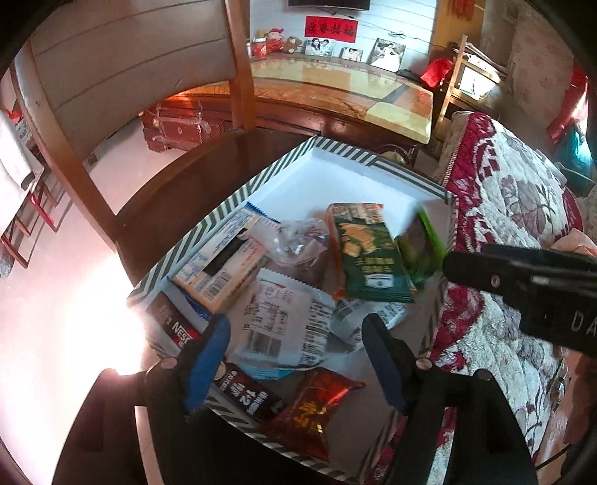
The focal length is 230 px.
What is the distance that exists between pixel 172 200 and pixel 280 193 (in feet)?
0.492

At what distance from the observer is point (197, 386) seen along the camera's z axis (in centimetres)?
6.9

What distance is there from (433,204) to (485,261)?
21.9 centimetres

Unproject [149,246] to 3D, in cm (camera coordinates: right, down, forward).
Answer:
(-17.4, -1.3, 23.3)

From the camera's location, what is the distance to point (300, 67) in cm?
79.2

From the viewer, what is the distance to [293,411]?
0.121 m

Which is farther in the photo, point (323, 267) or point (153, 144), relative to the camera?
point (153, 144)

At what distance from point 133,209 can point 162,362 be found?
0.951 feet

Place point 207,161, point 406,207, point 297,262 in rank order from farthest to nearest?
point 207,161 > point 406,207 > point 297,262

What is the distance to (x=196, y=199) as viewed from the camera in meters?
0.276

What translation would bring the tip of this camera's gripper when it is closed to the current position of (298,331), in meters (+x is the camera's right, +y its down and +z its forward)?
(0.002, 0.011, 0.007)

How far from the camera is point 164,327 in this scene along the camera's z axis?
167mm

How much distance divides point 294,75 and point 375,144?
458mm

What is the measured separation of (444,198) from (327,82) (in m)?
0.621

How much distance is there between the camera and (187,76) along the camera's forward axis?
23.8cm

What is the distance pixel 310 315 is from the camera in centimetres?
14.8

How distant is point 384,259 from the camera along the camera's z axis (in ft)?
0.548

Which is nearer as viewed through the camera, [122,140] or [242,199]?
[242,199]

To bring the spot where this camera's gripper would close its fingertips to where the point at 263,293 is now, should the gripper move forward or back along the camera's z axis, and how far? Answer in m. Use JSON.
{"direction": "forward", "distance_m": 0.019}

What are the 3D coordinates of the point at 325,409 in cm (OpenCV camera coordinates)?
(1.9, 9.6, 12.1)

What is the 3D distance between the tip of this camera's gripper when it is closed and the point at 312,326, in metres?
0.019

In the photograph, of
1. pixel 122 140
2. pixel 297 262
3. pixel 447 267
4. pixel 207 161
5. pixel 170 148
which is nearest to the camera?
pixel 447 267

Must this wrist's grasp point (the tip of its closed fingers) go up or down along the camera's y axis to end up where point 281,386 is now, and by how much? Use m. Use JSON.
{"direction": "down", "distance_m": 0.060}

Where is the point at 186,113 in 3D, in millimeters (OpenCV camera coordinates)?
(-473, -623, 766)

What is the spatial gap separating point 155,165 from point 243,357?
1.337 metres

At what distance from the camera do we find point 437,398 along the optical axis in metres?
0.053

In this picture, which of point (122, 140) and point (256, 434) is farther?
point (122, 140)
